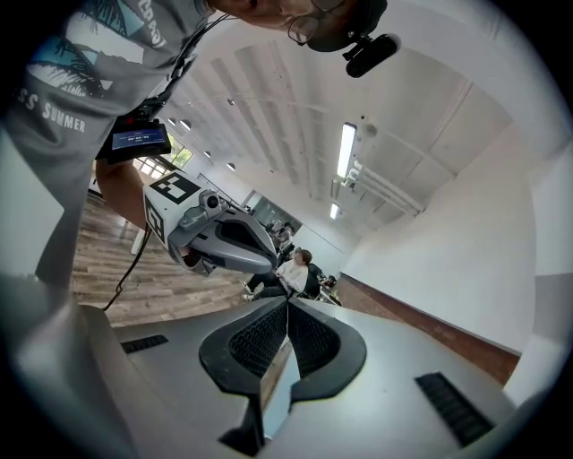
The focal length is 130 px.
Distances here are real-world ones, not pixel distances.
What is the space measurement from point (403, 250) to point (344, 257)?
3453 millimetres

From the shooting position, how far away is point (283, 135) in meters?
3.39

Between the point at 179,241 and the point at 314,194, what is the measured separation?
5434 mm

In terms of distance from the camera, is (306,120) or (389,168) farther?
(306,120)

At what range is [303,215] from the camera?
5341 mm

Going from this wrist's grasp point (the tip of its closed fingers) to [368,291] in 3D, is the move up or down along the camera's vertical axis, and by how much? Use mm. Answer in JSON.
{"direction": "down", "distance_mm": 973}

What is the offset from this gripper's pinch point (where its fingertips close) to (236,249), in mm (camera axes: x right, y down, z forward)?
(-51, -32, 48)

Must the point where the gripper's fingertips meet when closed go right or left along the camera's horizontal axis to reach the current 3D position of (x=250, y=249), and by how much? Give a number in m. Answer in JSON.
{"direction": "left", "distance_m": 0.036}

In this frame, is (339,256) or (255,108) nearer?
(255,108)

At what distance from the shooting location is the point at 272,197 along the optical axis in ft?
18.24

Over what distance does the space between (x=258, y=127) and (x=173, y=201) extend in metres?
4.63

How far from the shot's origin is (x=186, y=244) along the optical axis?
14.2cm

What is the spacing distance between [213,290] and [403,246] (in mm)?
2757

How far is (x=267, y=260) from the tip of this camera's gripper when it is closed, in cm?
5.5

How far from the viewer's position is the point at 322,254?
198.86 inches

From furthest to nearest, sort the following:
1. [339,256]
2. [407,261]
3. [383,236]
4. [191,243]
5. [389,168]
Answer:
[339,256] → [383,236] → [389,168] → [407,261] → [191,243]

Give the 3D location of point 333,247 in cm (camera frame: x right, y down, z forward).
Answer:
(181.2, 62.5, 501.5)

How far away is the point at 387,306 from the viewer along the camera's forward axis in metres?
1.27

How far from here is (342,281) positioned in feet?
12.84

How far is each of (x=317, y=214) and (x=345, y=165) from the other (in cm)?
324.4

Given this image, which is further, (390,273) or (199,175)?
(199,175)

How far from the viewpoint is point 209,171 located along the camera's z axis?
6.08 meters

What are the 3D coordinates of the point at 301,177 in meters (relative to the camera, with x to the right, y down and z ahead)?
(0.563, -1.996, 4.838)

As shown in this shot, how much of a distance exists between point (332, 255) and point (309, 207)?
2.10 metres

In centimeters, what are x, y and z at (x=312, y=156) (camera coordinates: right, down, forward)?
(71.0, -199.2, 329.7)

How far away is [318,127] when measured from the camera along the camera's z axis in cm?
233.2

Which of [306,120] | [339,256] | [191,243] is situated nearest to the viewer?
[191,243]
